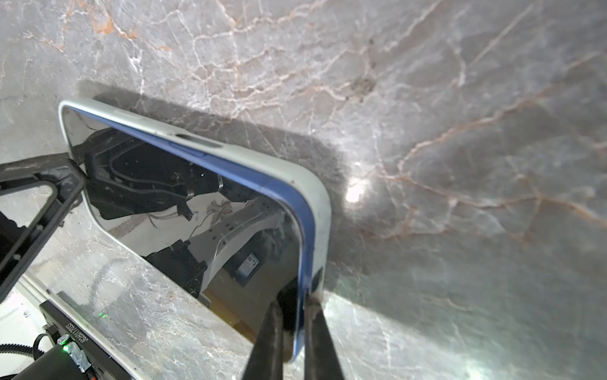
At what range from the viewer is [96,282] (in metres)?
0.26

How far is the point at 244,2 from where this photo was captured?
0.08 metres

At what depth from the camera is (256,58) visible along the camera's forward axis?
0.08m

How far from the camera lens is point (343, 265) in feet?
0.33

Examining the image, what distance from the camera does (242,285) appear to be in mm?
111

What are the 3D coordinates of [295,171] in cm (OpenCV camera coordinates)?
(-0.3, -0.6, 8.9)

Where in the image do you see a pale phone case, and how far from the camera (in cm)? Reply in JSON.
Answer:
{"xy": [322, 195], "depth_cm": 8.9}

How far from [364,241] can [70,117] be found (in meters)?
0.15

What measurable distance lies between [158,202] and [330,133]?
0.09 meters

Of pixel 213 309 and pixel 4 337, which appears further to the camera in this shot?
pixel 4 337

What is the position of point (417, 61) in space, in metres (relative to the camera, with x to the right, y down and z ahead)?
(0.026, -0.028, 0.064)

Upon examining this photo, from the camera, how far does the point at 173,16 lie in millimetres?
91

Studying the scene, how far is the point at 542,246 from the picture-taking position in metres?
0.07

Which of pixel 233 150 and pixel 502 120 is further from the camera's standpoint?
pixel 233 150

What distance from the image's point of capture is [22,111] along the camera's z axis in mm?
193

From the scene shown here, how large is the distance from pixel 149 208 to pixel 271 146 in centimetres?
7.4

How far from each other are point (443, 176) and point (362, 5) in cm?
4.4

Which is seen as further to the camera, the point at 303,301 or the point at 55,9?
the point at 55,9
